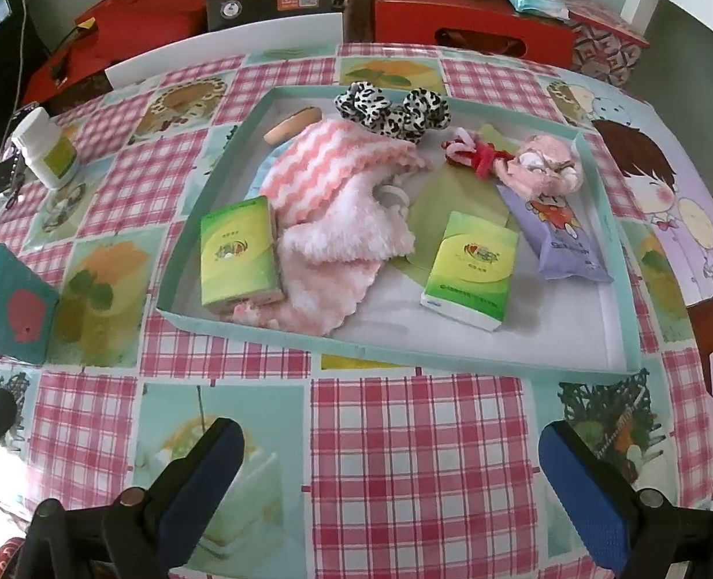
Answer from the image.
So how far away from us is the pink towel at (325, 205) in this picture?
~8 in.
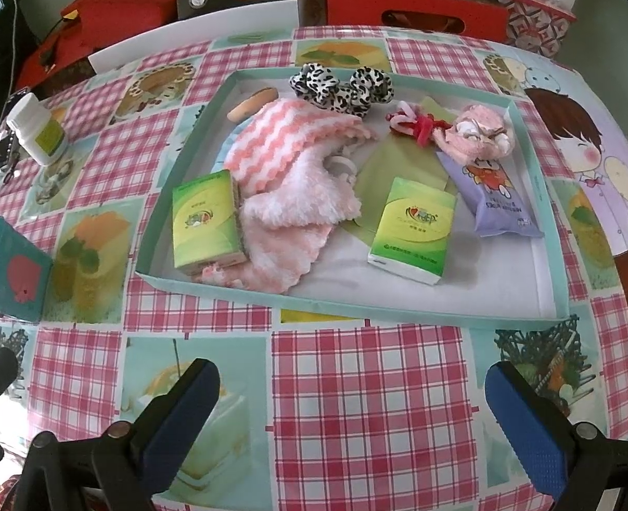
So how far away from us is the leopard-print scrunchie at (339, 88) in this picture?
~9 in.
